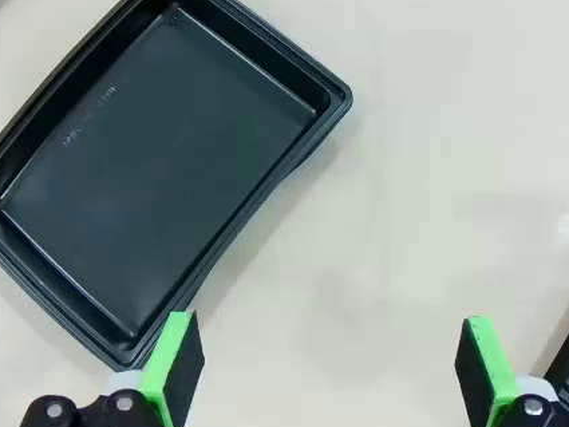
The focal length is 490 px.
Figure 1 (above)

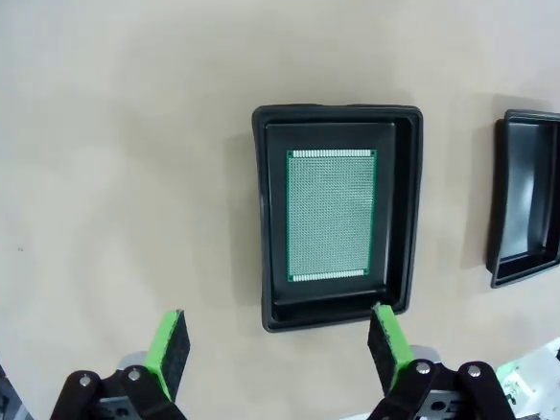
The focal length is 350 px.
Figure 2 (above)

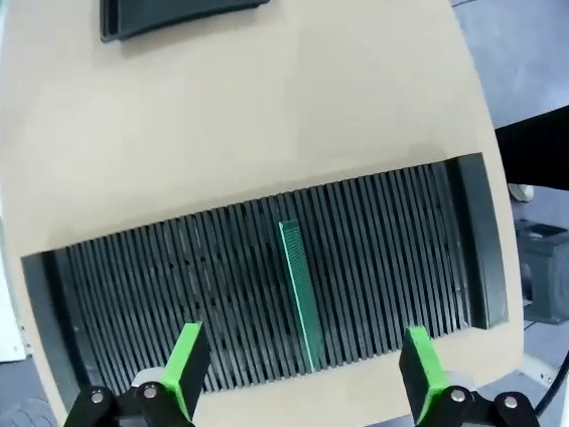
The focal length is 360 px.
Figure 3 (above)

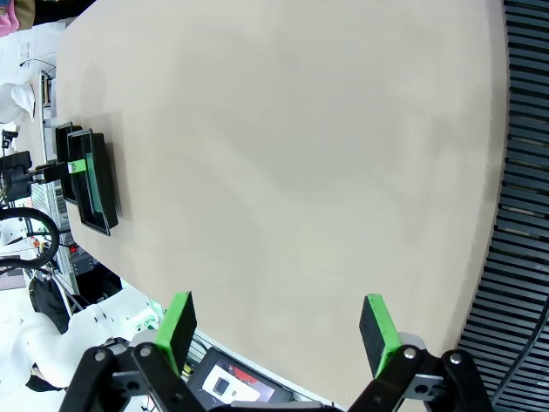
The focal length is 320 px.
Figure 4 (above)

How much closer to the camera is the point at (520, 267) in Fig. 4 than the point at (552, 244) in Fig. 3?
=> 27.4 inches
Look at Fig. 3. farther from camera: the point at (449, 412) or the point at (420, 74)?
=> The point at (420, 74)
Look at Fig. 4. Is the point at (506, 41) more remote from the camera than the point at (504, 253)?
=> No
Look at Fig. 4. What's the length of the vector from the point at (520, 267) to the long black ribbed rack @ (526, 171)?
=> Approximately 2.8 inches
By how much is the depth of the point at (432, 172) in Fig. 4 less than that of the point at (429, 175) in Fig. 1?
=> 2.2 inches
